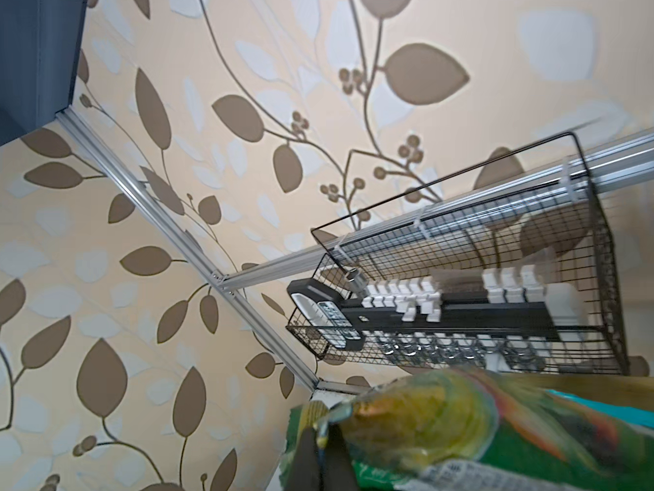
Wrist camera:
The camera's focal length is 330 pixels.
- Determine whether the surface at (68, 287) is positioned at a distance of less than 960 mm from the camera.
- yes
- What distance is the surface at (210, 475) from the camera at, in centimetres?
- ~81.9 cm
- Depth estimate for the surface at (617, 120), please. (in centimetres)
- ~30.2 cm
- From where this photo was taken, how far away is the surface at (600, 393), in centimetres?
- ~24.8 cm
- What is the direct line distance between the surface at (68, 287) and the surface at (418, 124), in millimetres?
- ~773 mm
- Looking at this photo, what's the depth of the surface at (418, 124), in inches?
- ~15.5 in
